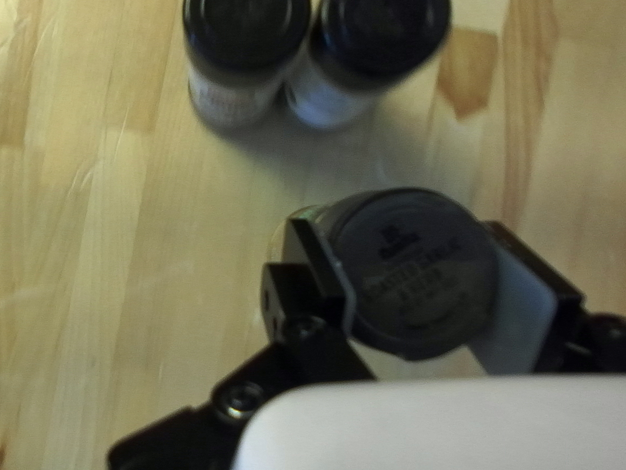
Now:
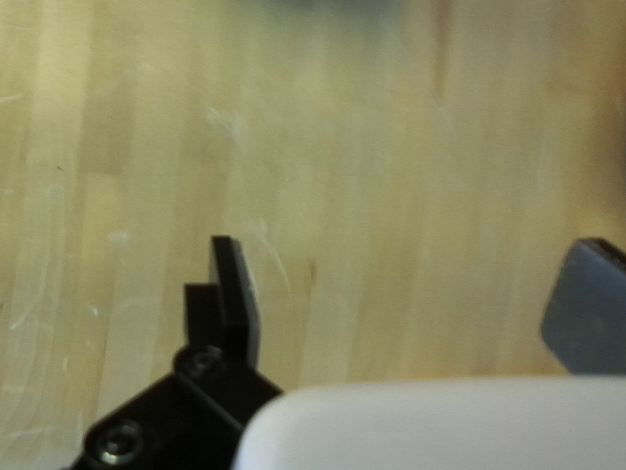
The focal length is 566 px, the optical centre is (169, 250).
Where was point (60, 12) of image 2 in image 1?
[104, 206]
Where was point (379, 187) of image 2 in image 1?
hidden
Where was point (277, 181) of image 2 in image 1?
hidden
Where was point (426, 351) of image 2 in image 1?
out of view
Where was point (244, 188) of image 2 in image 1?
hidden
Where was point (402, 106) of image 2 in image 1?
hidden
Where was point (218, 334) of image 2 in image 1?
on the gripper
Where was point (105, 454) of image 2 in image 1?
on the gripper
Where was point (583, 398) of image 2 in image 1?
on the gripper
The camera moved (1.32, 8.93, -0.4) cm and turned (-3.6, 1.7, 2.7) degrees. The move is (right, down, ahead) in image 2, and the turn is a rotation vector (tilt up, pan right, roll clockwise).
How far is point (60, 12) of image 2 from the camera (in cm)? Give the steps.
Match in image 1: (104, 206)
Lens distortion: small
Without the rotation = (104, 206) rotated by (3.6, -1.7, -2.7) degrees = (84, 173)
Shift in y = 173 - 12 = 161 px
Pixels from centre = 173 - 250 = -77 px
Depth = (focal length * move down - pixels from centre * move ahead) / shift = (566 * 8.93 - (-77) * (-0.4)) / 161 = (5054.38 - 30.8) / 161 = 5023.58 / 161 = 31.2 cm
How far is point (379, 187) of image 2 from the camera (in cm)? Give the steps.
Match in image 1: hidden, so can't triangulate
Depth by eye: about 32.0 cm
